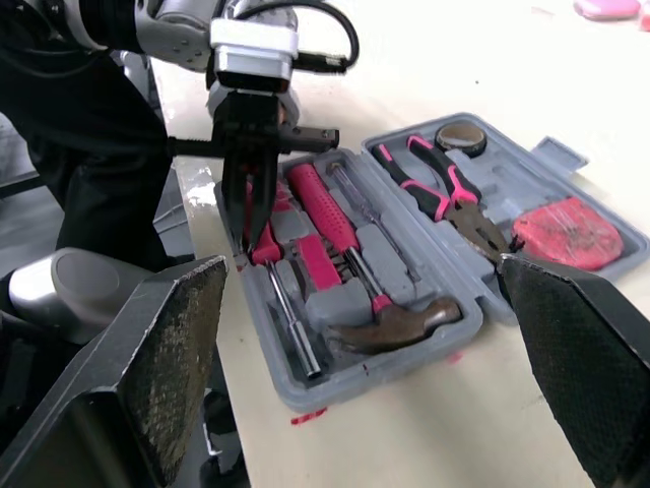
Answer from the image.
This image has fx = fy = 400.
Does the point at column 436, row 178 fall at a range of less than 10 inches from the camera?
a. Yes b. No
b
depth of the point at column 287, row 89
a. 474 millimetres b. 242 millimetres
b
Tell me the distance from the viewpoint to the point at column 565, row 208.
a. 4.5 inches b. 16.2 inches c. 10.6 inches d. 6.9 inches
c
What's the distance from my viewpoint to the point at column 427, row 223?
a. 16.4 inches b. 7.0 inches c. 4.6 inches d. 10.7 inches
d
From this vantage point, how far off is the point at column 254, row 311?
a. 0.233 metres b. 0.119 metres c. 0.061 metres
a
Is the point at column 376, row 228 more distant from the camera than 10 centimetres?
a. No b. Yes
b
